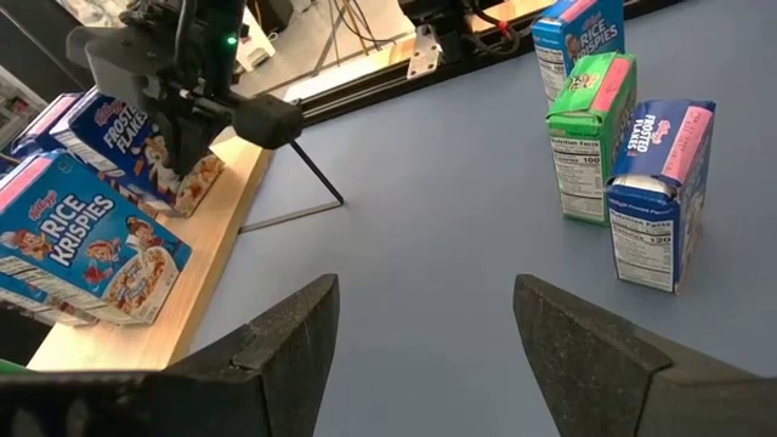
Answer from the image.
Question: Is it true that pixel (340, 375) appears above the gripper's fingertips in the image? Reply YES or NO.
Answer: NO

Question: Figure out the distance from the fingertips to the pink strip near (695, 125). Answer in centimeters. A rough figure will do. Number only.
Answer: 21

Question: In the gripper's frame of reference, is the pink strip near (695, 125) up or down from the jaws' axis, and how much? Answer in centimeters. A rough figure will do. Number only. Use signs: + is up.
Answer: 3

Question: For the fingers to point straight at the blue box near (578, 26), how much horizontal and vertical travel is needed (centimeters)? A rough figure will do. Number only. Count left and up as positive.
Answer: -16, 10

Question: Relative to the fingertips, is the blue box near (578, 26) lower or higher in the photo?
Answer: higher

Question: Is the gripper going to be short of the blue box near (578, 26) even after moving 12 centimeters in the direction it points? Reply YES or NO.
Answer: YES

